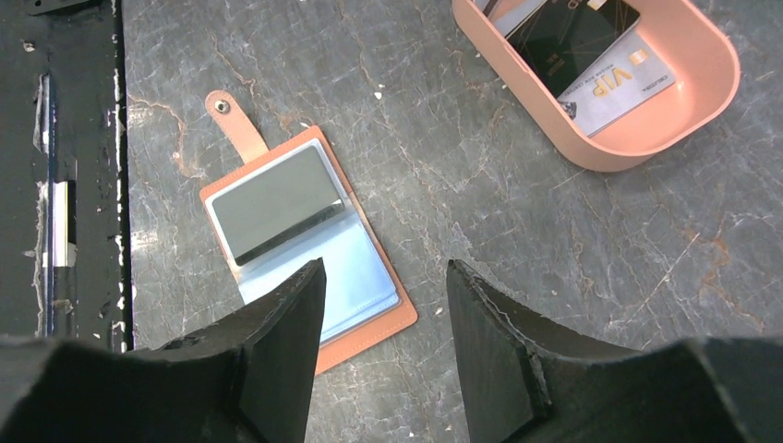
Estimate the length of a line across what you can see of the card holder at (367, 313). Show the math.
True span ~ 21.1 cm
Opposite edges: (218, 91), (355, 354)
Apparent span = sqrt((355 - 218)**2 + (354 - 91)**2) = 297 px
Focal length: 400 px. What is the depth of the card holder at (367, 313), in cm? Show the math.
Depth = focal length * true span / apparent span = 400 * 21.1 / 297 = 28.4 cm
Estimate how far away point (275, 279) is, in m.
0.273
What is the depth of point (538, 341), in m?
0.075
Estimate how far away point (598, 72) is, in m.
0.270
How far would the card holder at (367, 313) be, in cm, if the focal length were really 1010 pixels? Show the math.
Depth = focal length * true span / apparent span = 1010 * 21.1 / 297 = 71.8 cm
